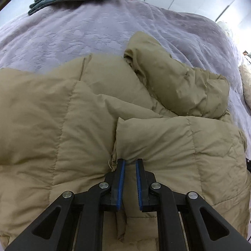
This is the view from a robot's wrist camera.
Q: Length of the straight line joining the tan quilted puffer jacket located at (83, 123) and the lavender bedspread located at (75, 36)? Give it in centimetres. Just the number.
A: 22.9
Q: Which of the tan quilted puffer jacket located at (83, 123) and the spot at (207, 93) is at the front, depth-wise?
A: tan quilted puffer jacket located at (83, 123)
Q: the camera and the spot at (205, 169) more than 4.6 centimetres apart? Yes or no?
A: Yes
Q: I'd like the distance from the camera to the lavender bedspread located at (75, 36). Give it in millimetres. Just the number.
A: 192
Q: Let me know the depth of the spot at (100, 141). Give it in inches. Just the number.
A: 4.0
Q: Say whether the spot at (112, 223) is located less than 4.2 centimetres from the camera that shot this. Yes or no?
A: No
